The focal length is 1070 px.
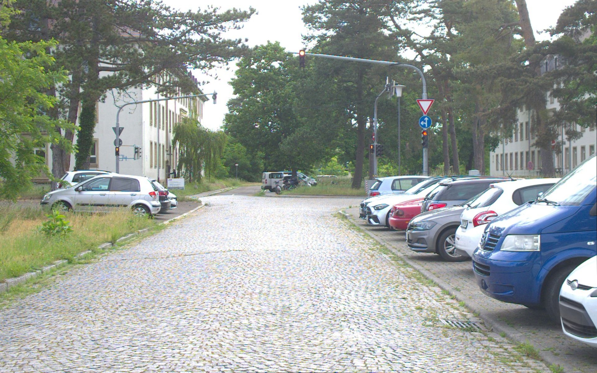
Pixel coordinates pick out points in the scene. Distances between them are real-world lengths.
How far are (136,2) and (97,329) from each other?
145 ft

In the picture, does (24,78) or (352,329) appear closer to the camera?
(352,329)

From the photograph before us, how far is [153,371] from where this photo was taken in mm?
8190

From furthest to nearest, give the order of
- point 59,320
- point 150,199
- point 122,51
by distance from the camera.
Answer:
point 122,51
point 150,199
point 59,320

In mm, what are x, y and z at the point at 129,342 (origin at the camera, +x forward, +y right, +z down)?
(9623, -1512, 1430)

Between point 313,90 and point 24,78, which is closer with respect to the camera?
point 24,78

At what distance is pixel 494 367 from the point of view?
904 cm

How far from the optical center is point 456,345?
1022 centimetres

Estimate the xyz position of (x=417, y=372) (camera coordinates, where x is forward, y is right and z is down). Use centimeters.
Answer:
(861, 98, 152)

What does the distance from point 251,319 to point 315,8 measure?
230ft

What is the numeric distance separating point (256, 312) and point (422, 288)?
3831mm

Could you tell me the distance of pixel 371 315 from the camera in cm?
1186

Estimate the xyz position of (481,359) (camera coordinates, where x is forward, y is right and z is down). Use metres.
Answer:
(9.33, 1.62, 1.54)

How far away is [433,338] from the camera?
34.6ft

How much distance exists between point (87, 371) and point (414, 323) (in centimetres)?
432

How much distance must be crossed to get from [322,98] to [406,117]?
6961 mm

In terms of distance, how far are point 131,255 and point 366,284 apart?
22.2 feet

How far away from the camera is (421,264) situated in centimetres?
1889

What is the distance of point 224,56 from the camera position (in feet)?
183

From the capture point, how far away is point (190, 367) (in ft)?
27.6

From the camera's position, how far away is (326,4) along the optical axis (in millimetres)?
79546

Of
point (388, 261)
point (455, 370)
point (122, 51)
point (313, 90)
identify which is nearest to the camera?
point (455, 370)

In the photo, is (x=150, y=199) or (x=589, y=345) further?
(x=150, y=199)
